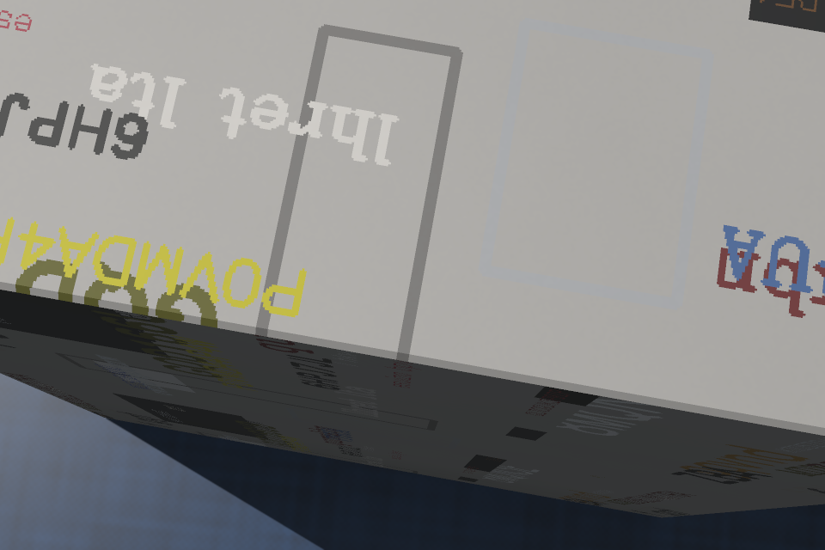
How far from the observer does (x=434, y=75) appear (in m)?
0.146

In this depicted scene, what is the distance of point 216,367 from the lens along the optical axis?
178 millimetres

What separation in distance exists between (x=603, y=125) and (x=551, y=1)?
18 millimetres

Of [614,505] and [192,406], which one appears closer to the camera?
[192,406]

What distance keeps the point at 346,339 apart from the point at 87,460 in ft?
0.784

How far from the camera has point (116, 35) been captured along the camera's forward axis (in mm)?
147

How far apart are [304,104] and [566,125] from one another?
0.033 meters

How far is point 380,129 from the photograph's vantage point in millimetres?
145

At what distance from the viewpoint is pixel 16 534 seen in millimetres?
349

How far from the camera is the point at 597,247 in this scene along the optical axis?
0.142 m

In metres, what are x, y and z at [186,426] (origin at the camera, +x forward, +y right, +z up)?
(0.329, -0.064, -0.043)

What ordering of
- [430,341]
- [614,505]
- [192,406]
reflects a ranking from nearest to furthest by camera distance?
[430,341] < [192,406] < [614,505]

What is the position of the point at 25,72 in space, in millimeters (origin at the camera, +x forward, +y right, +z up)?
(145, -48, 25)

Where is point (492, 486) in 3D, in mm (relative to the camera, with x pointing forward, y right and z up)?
(351, 24, -64)

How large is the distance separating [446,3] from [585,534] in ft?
0.779

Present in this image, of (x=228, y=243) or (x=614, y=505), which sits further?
(x=614, y=505)

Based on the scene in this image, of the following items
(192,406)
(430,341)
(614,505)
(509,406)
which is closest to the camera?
(430,341)

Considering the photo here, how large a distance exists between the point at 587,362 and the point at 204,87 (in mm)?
58

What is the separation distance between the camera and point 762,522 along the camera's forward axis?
354 millimetres

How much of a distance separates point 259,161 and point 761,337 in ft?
0.211

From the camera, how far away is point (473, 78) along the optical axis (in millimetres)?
146

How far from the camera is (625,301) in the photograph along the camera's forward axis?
0.461 ft
